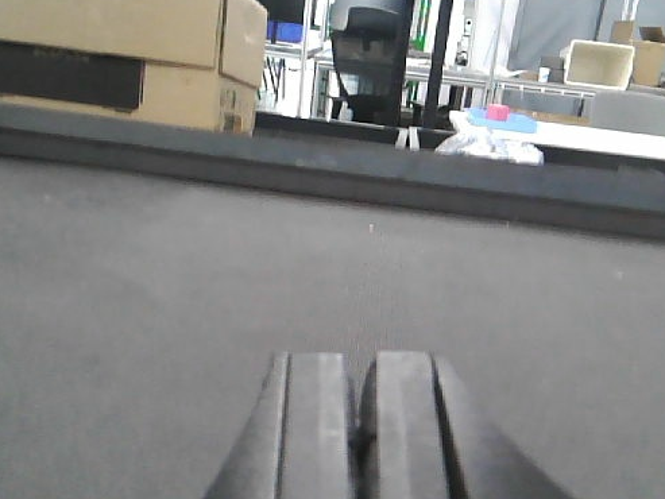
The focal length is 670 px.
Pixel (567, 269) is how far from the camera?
741 millimeters
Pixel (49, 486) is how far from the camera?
353 millimeters
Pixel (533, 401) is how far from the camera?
478 millimeters
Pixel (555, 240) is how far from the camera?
825 millimeters
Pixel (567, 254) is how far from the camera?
786 millimeters
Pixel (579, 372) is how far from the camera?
512 millimeters
